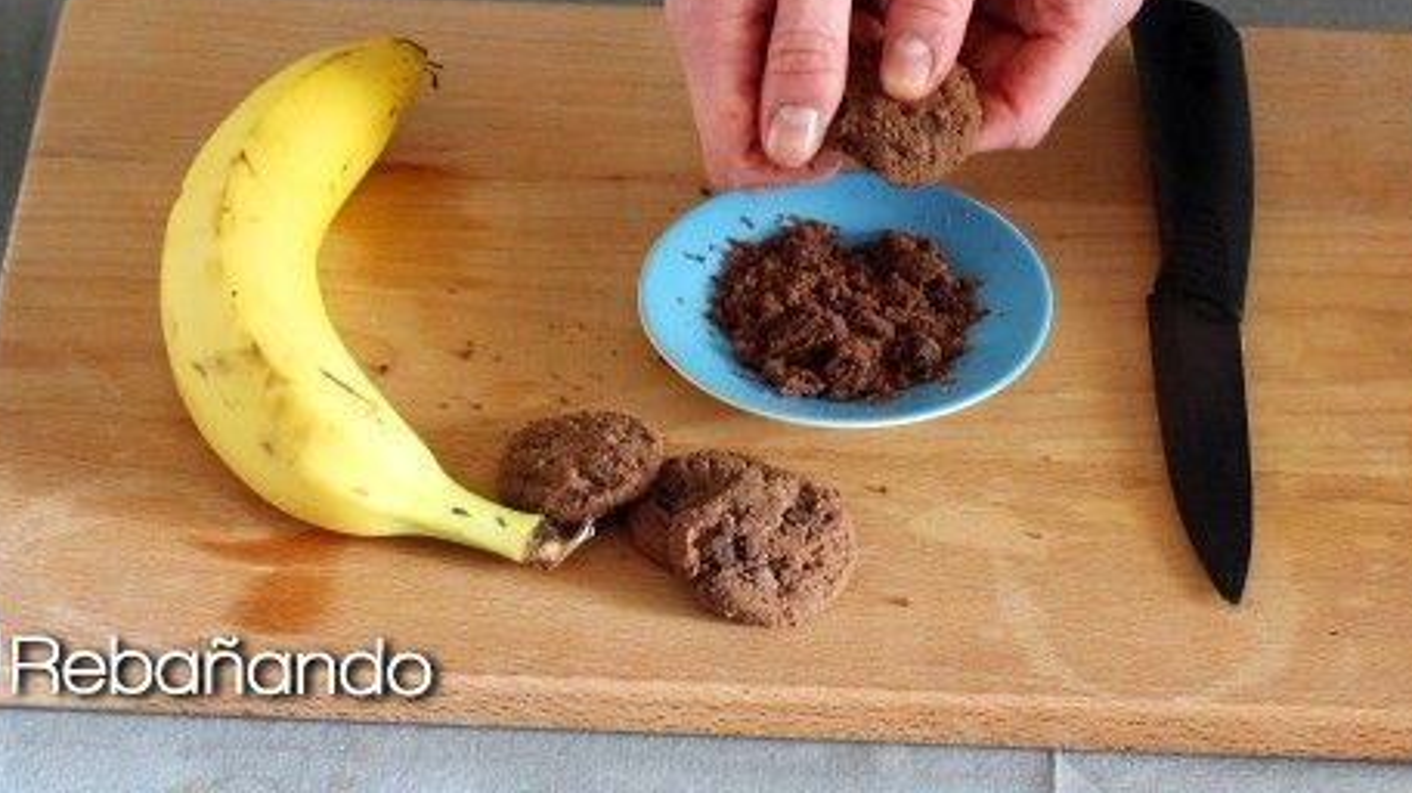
How far back from the lens is the chocolate cookie at 766,546 (m)? -> 1.27 m
Depth to the blue plate at 856,221, please. Report lengths in m. -> 1.40 m
At what distance from the camera does the banana appear (m)? -> 1.31 m
For this image, determine the depth of the kitchen knife. Report lengths in m. -> 1.36 m
Distance, the chocolate cookie at 766,546 to the blue plate at 856,221 (m)? -> 0.15 m
Give me the depth of point 261,506. Report lengths in m. -> 1.30 m
